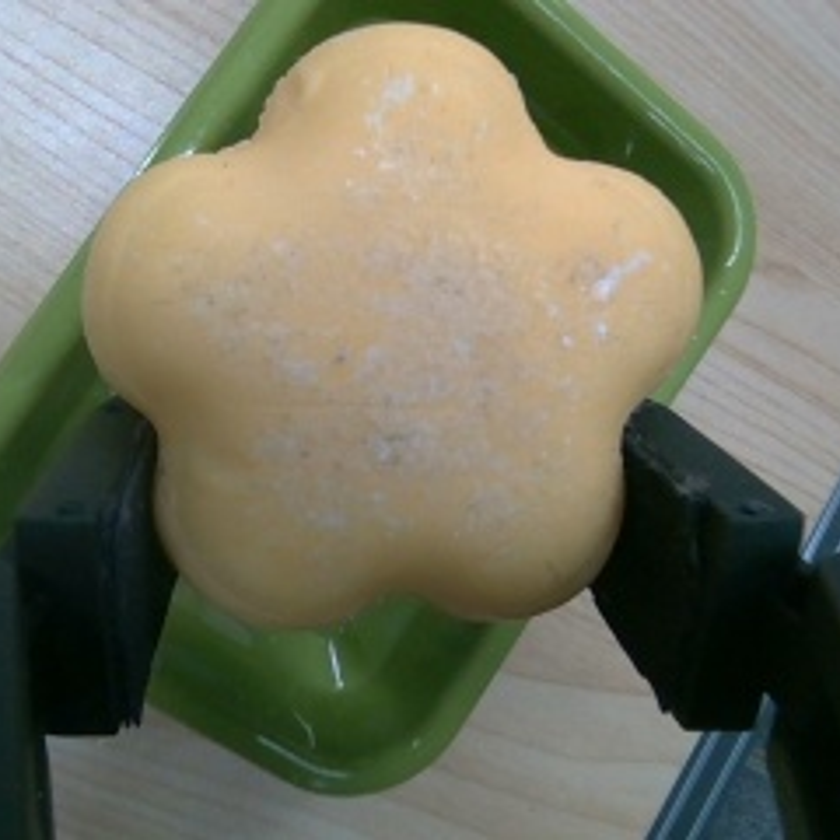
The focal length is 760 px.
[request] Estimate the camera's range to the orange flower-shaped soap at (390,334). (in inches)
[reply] 2.9 inches.
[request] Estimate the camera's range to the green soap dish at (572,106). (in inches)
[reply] 5.3 inches.
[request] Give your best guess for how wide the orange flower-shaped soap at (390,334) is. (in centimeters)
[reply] 6.2 centimeters.
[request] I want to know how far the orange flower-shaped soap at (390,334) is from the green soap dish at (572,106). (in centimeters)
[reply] 8.5 centimeters.
